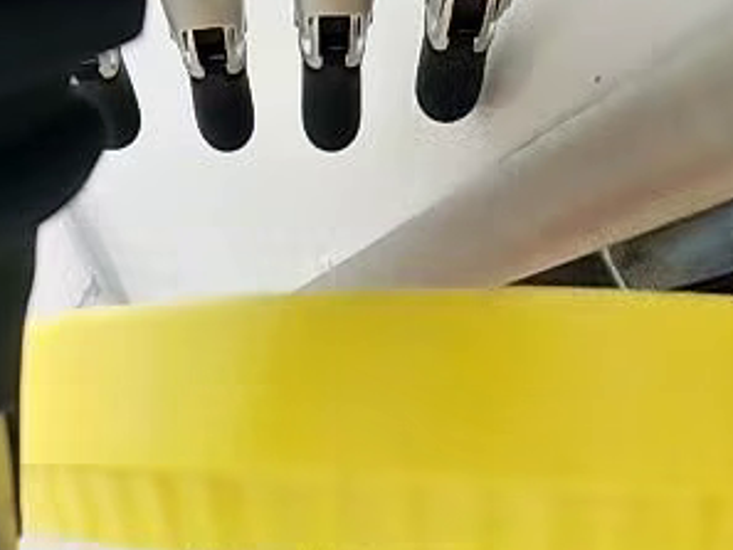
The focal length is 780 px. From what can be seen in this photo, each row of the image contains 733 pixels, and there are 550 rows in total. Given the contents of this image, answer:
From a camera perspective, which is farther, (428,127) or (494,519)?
(428,127)

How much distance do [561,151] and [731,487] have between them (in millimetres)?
91

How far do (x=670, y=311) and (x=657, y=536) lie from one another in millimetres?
30

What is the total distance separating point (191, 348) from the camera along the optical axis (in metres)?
0.13

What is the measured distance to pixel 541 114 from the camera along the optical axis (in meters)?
0.18

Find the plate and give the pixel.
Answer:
[534, 435]

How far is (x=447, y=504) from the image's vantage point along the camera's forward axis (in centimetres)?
11.7

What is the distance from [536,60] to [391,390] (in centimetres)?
9.0

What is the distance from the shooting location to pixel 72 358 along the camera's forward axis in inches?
5.52

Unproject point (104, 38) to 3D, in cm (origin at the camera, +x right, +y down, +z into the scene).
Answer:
(-2.1, -1.9, 6.0)

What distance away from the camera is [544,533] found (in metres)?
0.12

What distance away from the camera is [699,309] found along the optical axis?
11.5cm

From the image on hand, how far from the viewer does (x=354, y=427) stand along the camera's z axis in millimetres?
120

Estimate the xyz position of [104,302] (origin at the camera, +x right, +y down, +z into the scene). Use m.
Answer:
(-0.156, 0.016, 0.454)

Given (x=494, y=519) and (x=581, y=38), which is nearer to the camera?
(x=494, y=519)

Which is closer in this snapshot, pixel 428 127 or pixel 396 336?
pixel 396 336

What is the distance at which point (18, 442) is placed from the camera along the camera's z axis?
2.97 inches

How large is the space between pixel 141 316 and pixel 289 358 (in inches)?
1.22
